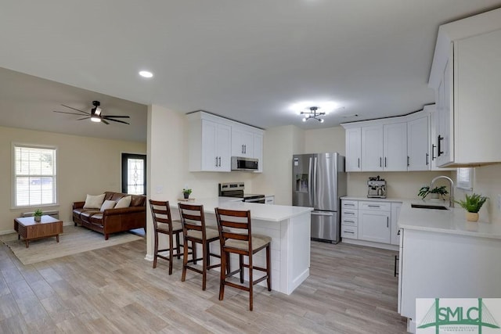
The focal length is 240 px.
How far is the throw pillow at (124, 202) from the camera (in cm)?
541.0
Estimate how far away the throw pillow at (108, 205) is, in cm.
558.6
